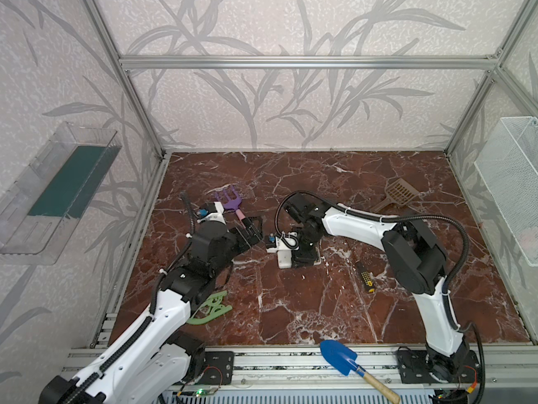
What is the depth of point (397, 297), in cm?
87.5
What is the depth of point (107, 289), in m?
0.938
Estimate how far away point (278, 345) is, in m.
0.795
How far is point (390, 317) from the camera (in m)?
0.837
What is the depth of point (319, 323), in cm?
83.3
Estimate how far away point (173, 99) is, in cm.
109.9
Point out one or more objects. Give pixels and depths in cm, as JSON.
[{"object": "black yellow screwdriver", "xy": [366, 277], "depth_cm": 88.8}, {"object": "blue shovel wooden handle", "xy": [343, 358], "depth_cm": 76.9}]
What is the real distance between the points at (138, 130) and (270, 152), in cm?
50.2
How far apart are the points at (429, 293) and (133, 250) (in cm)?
88.7
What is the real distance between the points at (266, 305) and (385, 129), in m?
0.801
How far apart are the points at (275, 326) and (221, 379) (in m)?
0.176
